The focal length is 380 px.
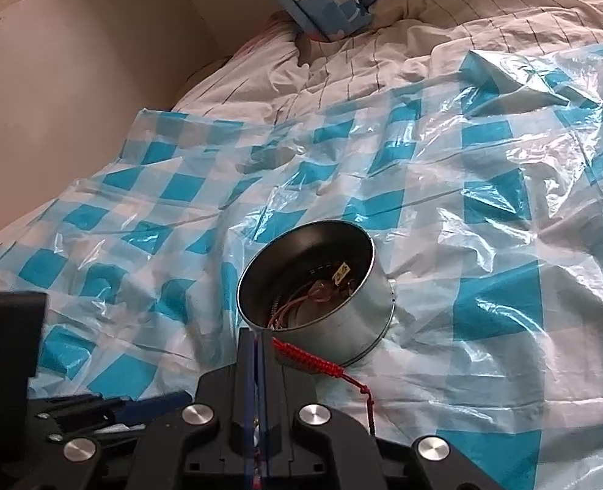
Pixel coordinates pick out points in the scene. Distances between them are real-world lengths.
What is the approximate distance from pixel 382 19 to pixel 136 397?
987 mm

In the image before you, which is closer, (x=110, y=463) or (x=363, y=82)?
(x=110, y=463)

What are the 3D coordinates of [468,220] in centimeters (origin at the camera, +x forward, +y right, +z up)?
(27.1, 13.0, 1.9)

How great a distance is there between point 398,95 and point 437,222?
315mm

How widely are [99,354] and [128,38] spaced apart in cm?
97.4

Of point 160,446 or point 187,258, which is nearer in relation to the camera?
point 160,446

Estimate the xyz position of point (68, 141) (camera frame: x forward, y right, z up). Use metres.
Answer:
(0.771, -0.565, 0.261)

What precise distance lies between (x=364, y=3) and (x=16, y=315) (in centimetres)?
101.9

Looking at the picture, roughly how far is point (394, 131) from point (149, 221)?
35.9 cm

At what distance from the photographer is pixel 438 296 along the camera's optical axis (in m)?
0.234

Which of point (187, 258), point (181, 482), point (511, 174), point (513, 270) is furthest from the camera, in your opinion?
point (187, 258)

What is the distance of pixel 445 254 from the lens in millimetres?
260

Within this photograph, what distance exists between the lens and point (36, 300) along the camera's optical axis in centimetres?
13.4

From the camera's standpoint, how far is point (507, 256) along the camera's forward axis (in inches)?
8.99

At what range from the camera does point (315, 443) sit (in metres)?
0.073

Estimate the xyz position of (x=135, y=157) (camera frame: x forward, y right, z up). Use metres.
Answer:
(0.637, -0.305, 0.164)

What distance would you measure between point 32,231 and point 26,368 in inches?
17.42

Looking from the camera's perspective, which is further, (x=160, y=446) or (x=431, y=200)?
(x=431, y=200)

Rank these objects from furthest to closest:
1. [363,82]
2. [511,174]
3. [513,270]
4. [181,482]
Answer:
[363,82] → [511,174] → [513,270] → [181,482]

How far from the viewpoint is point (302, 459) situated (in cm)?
7.0

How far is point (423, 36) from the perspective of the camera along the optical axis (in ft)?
2.151

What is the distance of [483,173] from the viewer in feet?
0.986

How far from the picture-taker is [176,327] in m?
0.334
